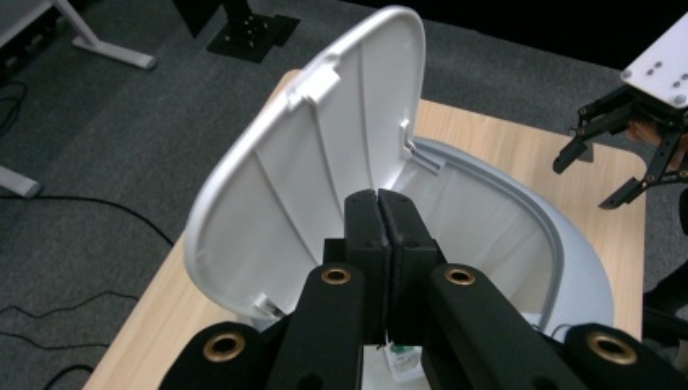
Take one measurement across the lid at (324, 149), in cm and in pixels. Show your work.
True size ≈ 16.2 cm
Opposite edges: (207, 296), (421, 28)
Size in pixels = √((421 - 207)² + (296 - 28)²) = 343 px
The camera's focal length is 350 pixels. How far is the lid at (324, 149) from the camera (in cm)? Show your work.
Depth = focal length × true size / size in pixels = 350 × 16.2 / 343 = 16.5 cm
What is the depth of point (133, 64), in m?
1.724
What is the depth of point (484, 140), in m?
0.556
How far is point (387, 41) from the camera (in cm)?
16.1
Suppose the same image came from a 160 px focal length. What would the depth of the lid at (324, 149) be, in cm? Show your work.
Depth = focal length × true size / size in pixels = 160 × 16.2 / 343 = 7.6 cm
